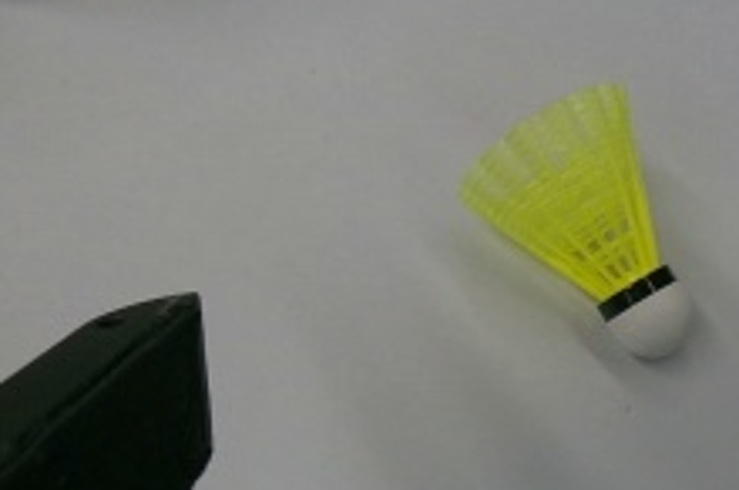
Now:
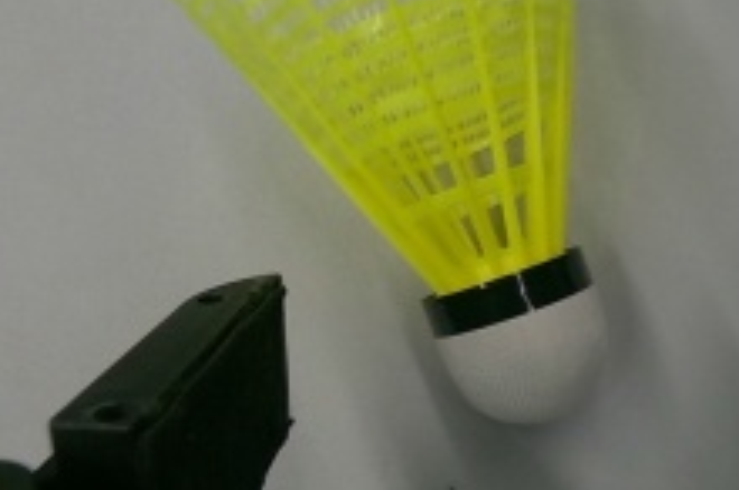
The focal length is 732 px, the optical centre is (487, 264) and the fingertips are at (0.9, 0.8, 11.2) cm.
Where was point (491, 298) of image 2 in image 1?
[628, 295]
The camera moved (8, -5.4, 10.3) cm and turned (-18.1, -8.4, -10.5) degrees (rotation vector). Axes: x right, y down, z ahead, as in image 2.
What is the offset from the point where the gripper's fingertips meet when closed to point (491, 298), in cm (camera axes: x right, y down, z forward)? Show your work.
Match in image 1: (628, 295)
Lens distortion: small
With the camera's turn undone = (628, 295) rotated by (18.1, 8.4, 10.5) degrees = (764, 94)
Shift in x = 764 - 491 = 273 px
Pixels from centre = 764 - 487 = 277 px
Depth = (focal length * move right - pixels from centre * move ahead) / shift = (732 * 8 - 277 * 10.3) / 273 = (5856 - 2853.1) / 273 = 3002.9 / 273 = 11.0 cm
Right of the camera = (x - centre x) * depth / focal length = (491 - 487) * 11.0 / 732 = 0.1 cm
Down from the camera = (y - centre y) * depth / focal length = (298 - 264) * 11.0 / 732 = 0.5 cm
Offset = (right, down, depth) - fingertips = (0.1, 0.5, 11.0) - (0.9, 0.8, 11.2) = (-0.8, -0.3, -0.2) cm
If I closed now, would that point be between the fingertips? yes
